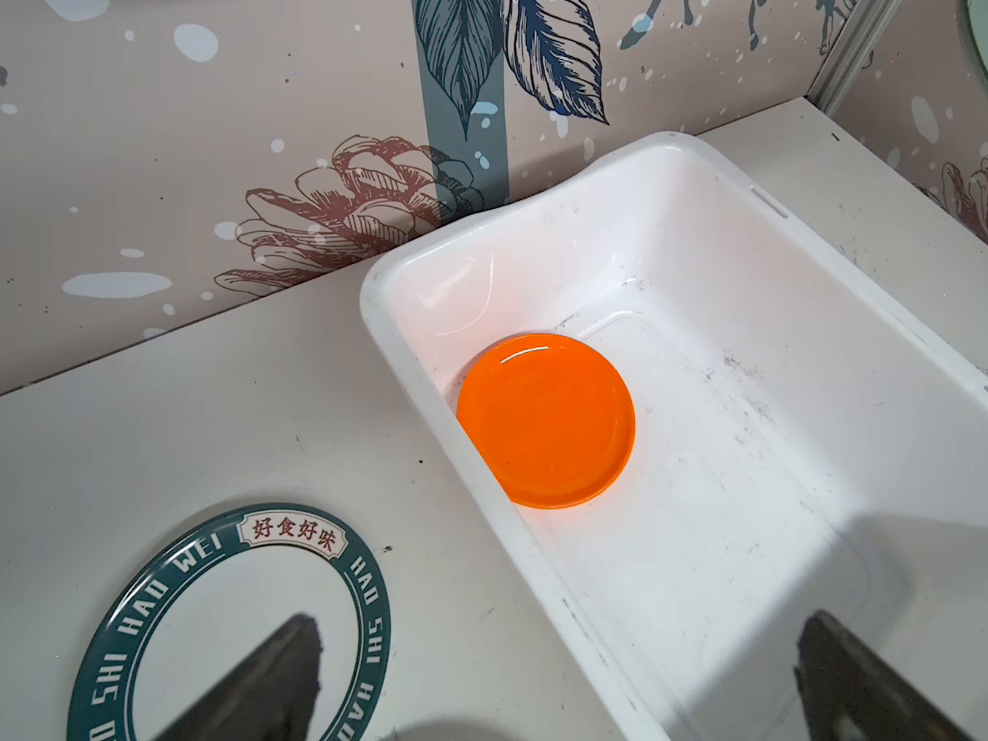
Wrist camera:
Input: Does moving the white plastic bin @ column 840, row 475 to the image centre require decreasing its x-coordinate? Answer in JSON.
Output: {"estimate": "yes"}
Input: Stitching this image onto the right end of a panorama, would the lettered plate @ column 265, row 563 sit nearer the stitch line than the far edge? Answer in JSON.
Output: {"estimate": "yes"}
